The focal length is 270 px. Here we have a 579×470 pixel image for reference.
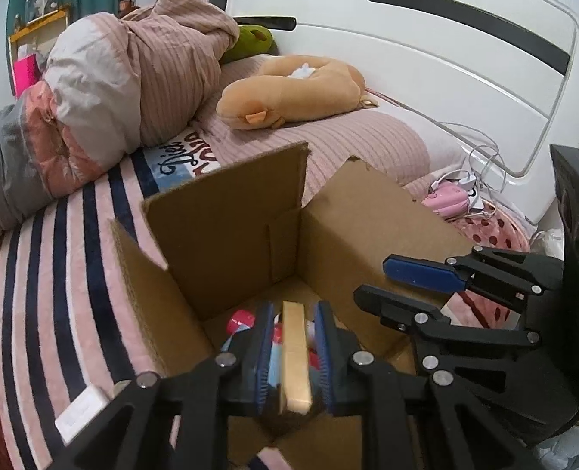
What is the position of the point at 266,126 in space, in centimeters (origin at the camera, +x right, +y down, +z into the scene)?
(-4.0, -18.7, 42.9)

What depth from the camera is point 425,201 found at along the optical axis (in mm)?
374

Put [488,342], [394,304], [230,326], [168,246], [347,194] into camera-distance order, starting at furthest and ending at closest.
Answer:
[230,326], [347,194], [168,246], [394,304], [488,342]

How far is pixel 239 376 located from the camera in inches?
2.87

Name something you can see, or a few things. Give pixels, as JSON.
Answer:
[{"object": "falling gold bar", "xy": [295, 358]}]

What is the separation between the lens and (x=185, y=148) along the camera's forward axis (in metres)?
0.534

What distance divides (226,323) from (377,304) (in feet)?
0.597

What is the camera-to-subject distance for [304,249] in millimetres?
272

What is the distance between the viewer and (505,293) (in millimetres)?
119

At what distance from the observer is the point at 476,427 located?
0.043m

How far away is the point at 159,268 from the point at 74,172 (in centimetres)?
42.7

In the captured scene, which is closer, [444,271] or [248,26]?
[444,271]

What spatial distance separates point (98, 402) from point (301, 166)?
31.6 cm

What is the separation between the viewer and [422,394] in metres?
0.062

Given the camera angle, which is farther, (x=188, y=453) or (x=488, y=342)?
(x=488, y=342)

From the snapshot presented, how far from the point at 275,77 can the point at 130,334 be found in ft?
1.525

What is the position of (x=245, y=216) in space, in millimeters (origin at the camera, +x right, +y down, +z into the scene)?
(-35, -14, 207)

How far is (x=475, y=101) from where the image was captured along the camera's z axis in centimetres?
40.5
